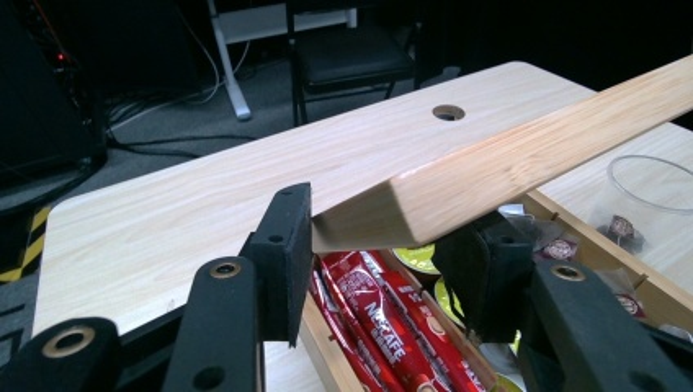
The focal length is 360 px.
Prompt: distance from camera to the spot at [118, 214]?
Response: About 41.0 cm from the camera.

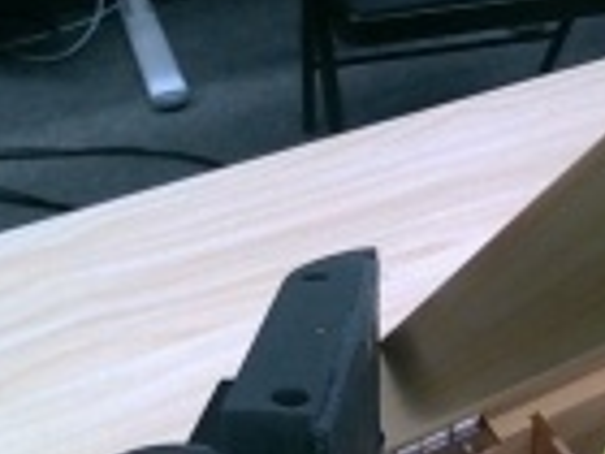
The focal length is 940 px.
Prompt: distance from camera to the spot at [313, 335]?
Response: About 8.9 cm from the camera.

